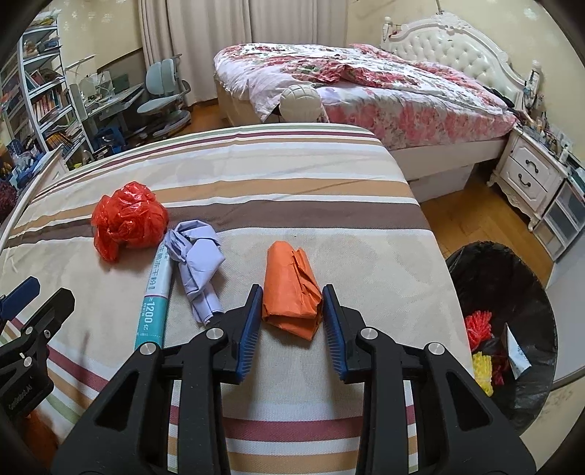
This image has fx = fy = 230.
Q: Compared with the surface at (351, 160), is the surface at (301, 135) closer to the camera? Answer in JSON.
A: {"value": false}
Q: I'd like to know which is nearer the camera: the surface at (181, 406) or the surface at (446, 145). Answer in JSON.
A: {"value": "surface at (181, 406)"}
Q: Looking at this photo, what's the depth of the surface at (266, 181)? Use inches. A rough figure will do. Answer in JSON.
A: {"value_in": 8}
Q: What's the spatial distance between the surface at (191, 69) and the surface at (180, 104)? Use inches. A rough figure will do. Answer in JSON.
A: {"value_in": 24}
